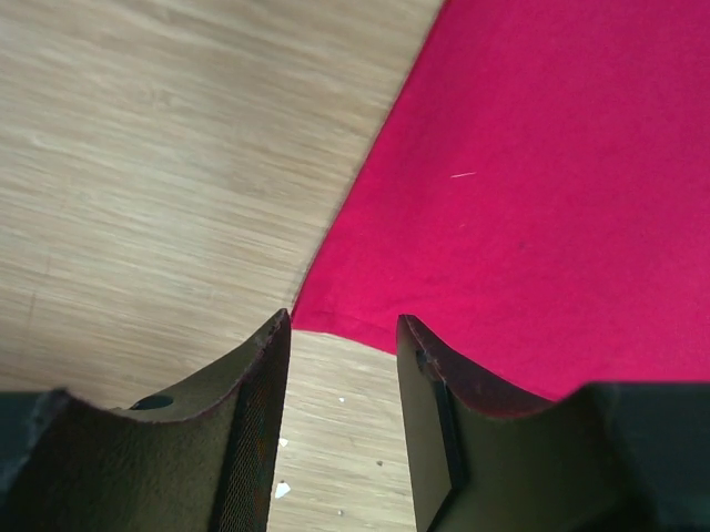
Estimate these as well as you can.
**Please compare pixel x=408, y=412 and pixel x=194, y=21 and say which is nearer to the camera.**
Pixel x=408, y=412

**Estimate the distance between the camera and pixel x=314, y=67.**
190 millimeters

**Would you say pixel x=320, y=57 sits under 100 millimeters away from the camera?**
No

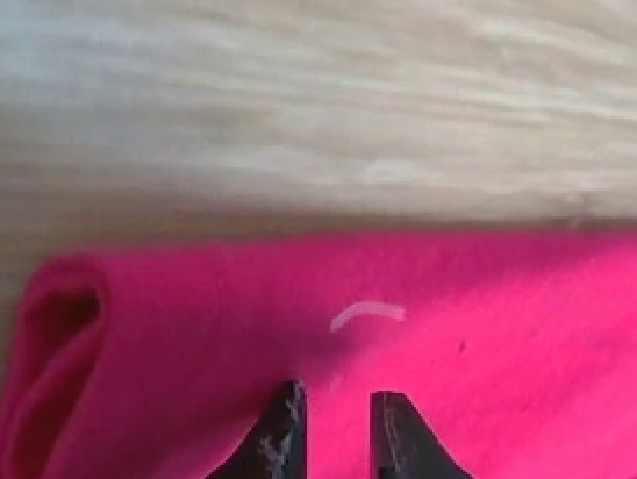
**Please compare pixel x=552, y=473 and pixel x=394, y=287 and say which is nearer to the camera.**
Pixel x=394, y=287

**Estimate the distance between the camera and pixel x=384, y=431.**
119 millimeters

**Would you say pixel x=468, y=126 sits under 80 millimeters away from the camera?**
No

